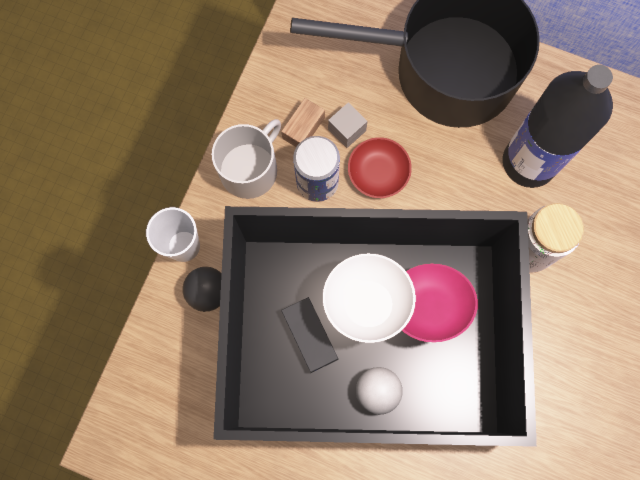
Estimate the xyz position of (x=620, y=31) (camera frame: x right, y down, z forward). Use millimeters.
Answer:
(519, -360, 1309)

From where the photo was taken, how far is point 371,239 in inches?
44.53

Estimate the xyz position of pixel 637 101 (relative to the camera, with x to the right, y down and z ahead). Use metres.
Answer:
(0.509, -0.222, 1.215)

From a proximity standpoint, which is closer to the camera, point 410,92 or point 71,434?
point 410,92

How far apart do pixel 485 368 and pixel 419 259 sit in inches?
7.44

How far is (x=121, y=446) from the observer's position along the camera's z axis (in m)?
1.104

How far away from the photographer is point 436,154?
3.930 ft

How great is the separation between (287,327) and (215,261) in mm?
151

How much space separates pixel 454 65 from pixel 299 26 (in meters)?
0.282

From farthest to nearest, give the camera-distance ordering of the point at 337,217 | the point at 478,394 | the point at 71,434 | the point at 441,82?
the point at 71,434
the point at 441,82
the point at 478,394
the point at 337,217

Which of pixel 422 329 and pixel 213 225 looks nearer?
pixel 422 329

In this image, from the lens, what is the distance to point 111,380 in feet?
3.690

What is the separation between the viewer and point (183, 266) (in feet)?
3.811

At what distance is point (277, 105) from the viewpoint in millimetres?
1218

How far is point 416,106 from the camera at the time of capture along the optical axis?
3.942 ft

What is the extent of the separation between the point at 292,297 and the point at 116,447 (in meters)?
0.336

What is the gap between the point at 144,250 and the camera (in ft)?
6.973

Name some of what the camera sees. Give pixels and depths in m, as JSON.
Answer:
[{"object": "block", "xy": [347, 125], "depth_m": 1.164}, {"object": "bottle", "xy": [559, 126], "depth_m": 0.958}]
